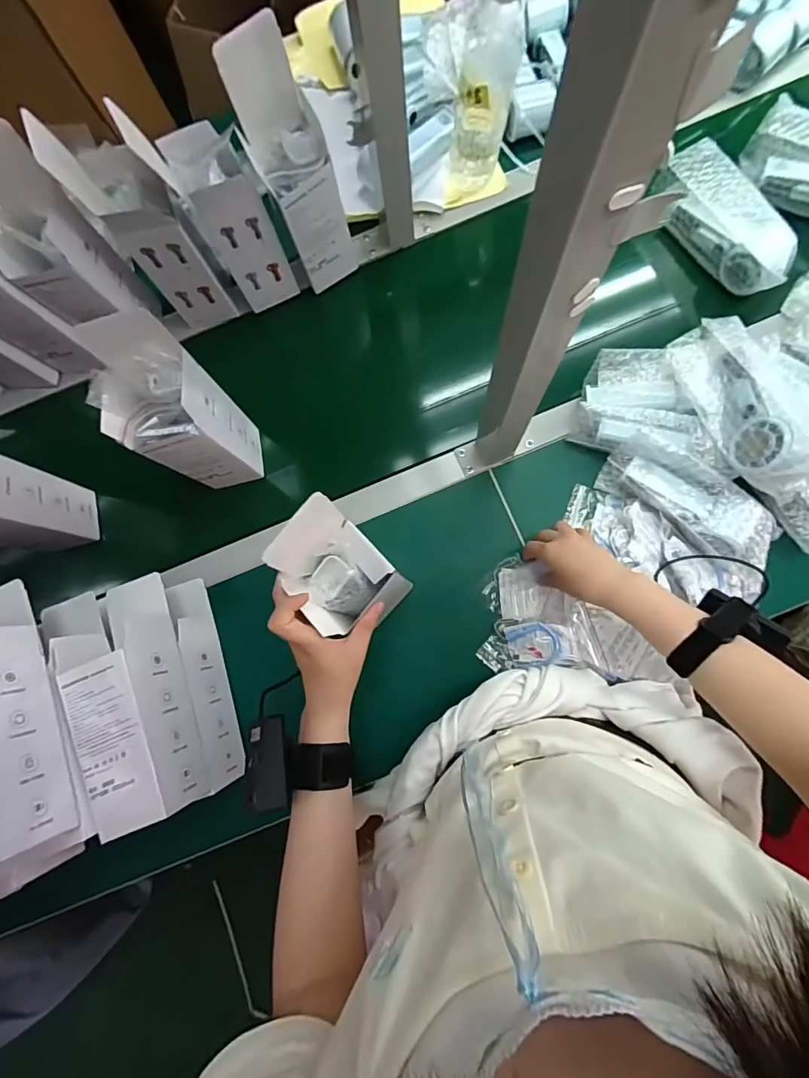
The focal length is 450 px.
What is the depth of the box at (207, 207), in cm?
53.2
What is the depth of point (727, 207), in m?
0.55
